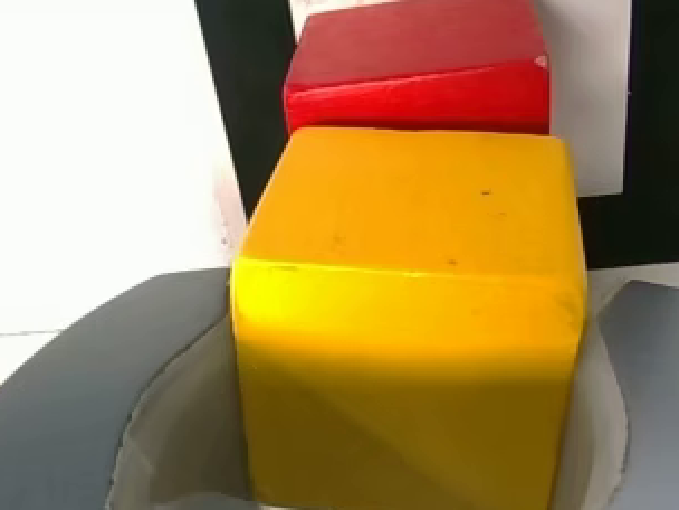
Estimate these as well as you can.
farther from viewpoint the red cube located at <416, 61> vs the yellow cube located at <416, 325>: The red cube.
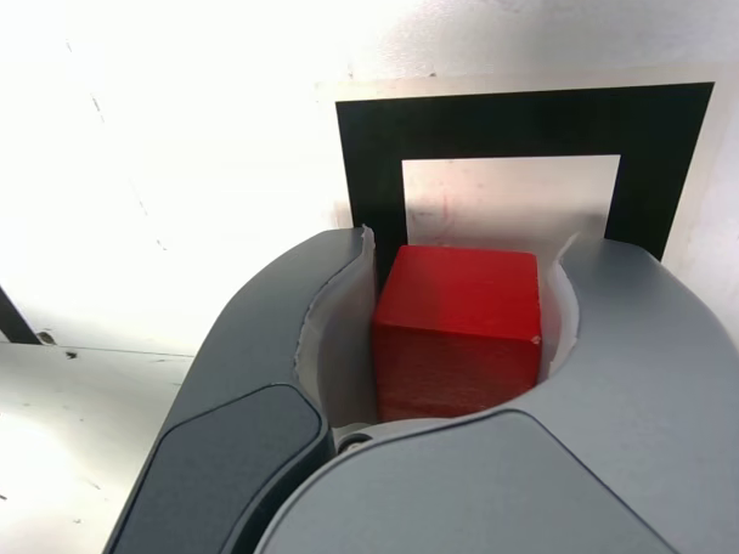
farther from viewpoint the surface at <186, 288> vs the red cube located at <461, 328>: The surface at <186, 288>.
